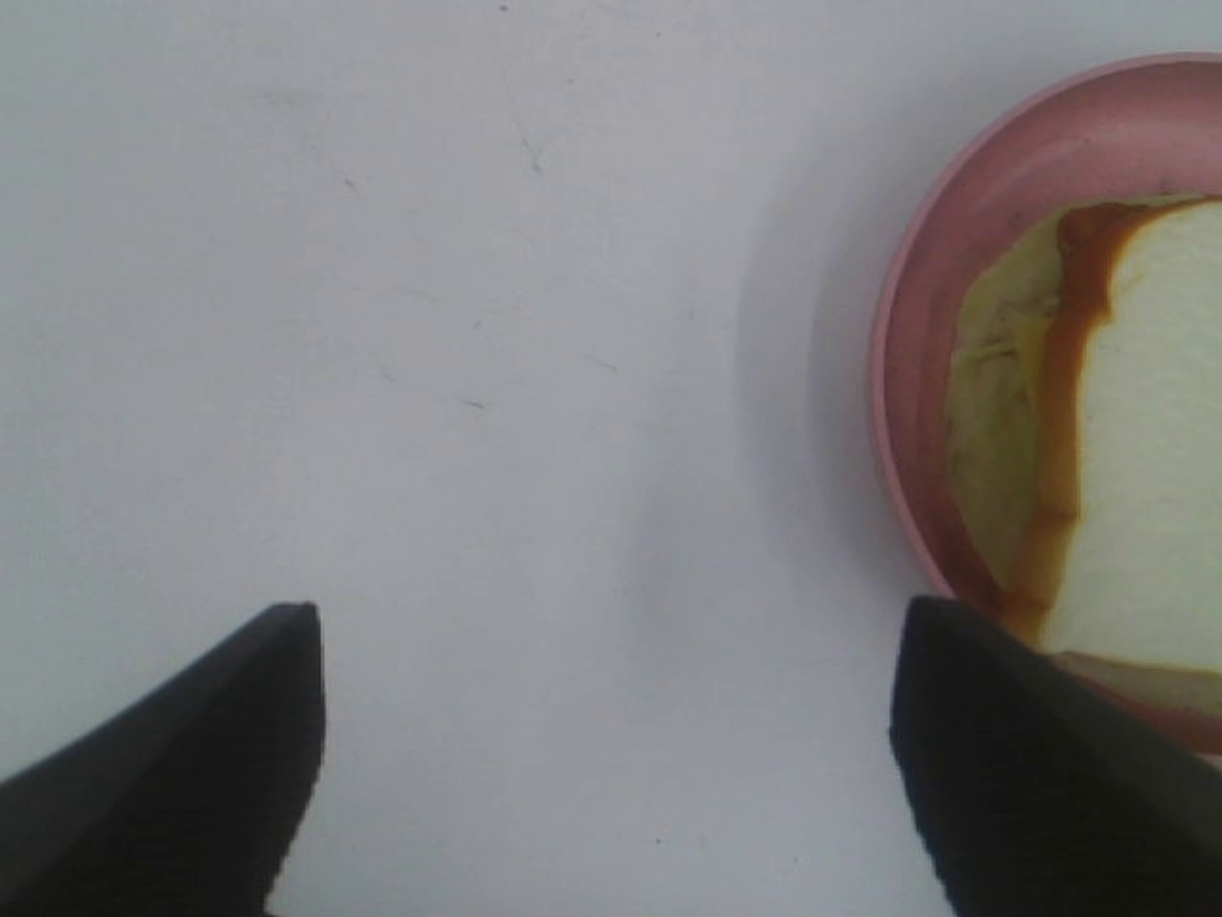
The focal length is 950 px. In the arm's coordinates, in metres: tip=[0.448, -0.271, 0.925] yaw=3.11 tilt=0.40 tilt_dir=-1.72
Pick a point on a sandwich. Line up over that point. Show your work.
Sandwich: pixel (1146, 440)
Spot straight below the gripper: (569, 537)
Gap right in the image ≈ 0.156 m
Gap up in the image ≈ 0.031 m
Image right, in the arm's axes = (cos(yaw), sin(yaw)) = (cos(3.11), sin(3.11)) = (-1.000, 0.032)
Image up, in the arm's axes = (-sin(yaw), cos(yaw)) = (-0.032, -1.000)
Move = gap right · image right + gap up · image up = 0.156 · (-1.000, 0.032) + 0.031 · (-0.032, -1.000) = (-0.157, -0.026) m
Goal = tip + move = (0.448, -0.271) + (-0.157, -0.026) = (0.291, -0.297) m
Length of the move = √((-0.157)² + (-0.026)²) = 0.159 m
Lined up to begin with (within 0.02 m)? 0.159 ≥ 0.02, so no
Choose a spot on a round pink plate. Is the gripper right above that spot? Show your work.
Round pink plate: pixel (915, 342)
Spot straight below the gripper: (569, 537)
Gap right in the image ≈ 0.108 m
Gap up in the image ≈ 0.061 m
Image right, in the arm's axes = (cos(yaw), sin(yaw)) = (cos(3.11), sin(3.11)) = (-1.000, 0.032)
Image up, in the arm's axes = (-sin(yaw), cos(yaw)) = (-0.032, -1.000)
Move = gap right · image right + gap up · image up = 0.108 · (-1.000, 0.032) + 0.061 · (-0.032, -1.000) = (-0.110, -0.058) m
Goal = tip + move = (0.448, -0.271) + (-0.110, -0.058) = (0.338, -0.329) m
Length of the move = √((-0.110)² + (-0.058)²) = 0.124 m
Lined up (within 0.02 m)? 0.124 ≥ 0.02, so no
